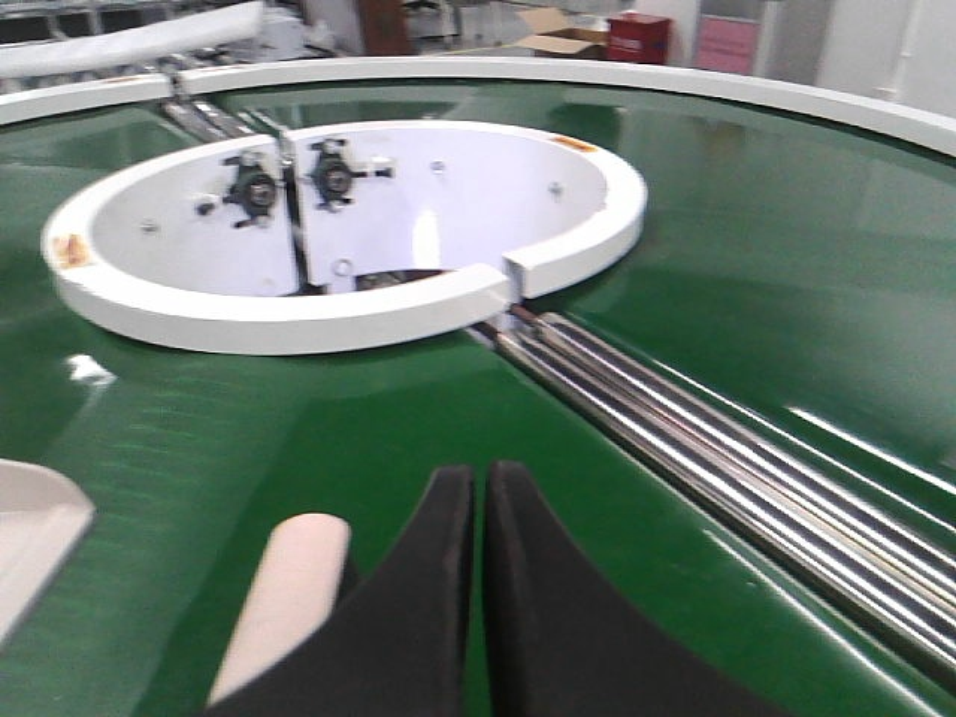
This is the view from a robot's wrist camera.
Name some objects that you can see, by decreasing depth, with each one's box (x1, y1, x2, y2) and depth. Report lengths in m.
1. white plastic part: [0, 1, 264, 78], 1.778 m
2. white plastic part: [0, 75, 170, 125], 1.264 m
3. white plastic part: [42, 121, 647, 356], 1.113 m
4. black metal clamp: [308, 139, 394, 212], 1.064 m
5. black metal clamp: [223, 152, 279, 229], 0.997 m
6. silver metal rod: [532, 314, 956, 611], 0.426 m
7. silver metal rod: [496, 333, 956, 683], 0.384 m
8. white plastic part: [209, 514, 350, 704], 0.327 m

